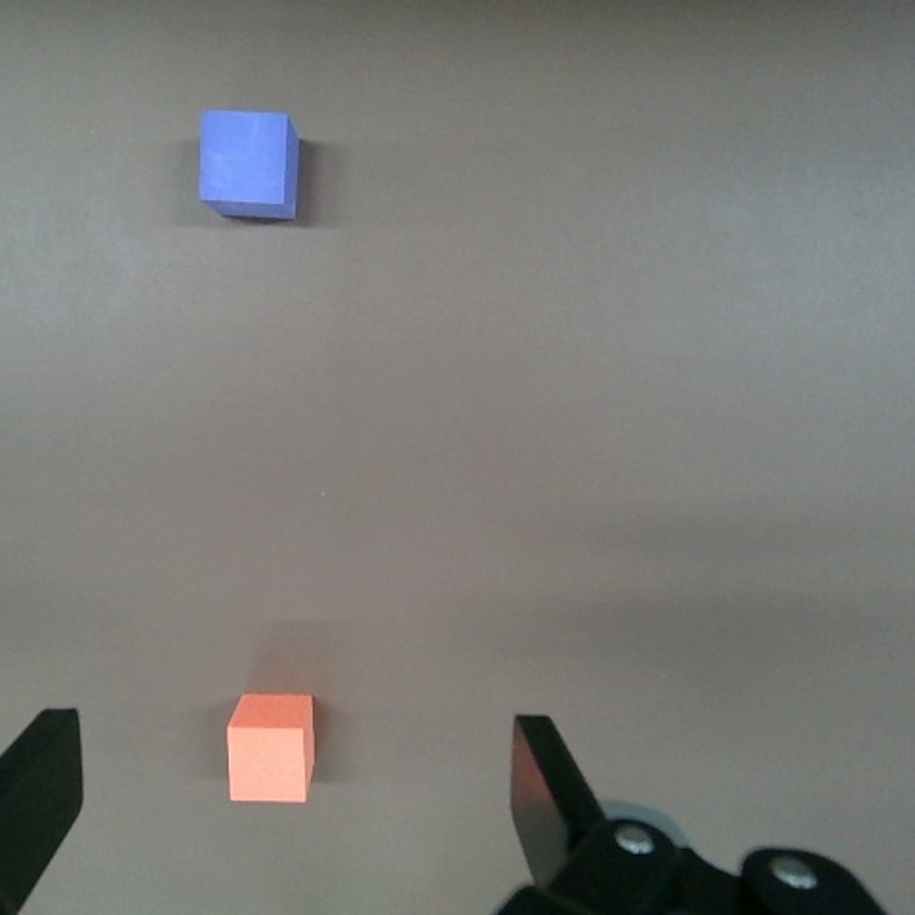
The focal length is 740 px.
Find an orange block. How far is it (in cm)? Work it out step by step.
Pixel: (273, 725)
Endpoints: (270, 694), (270, 801)
Size in pixels = 801 - 694 = 107 px
Physical size ~ 8.3 cm
Depth = focal length * physical size / size in pixels = 740 * 8.3 / 107 = 57.4 cm
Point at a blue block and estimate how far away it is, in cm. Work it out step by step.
Pixel: (246, 147)
Endpoints: (249, 113), (249, 216)
Size in pixels = 216 - 113 = 103 px
Physical size ~ 6.8 cm
Depth = focal length * physical size / size in pixels = 740 * 6.8 / 103 = 48.9 cm
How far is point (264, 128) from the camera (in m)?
0.504
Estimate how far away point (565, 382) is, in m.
0.581
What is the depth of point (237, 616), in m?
0.624
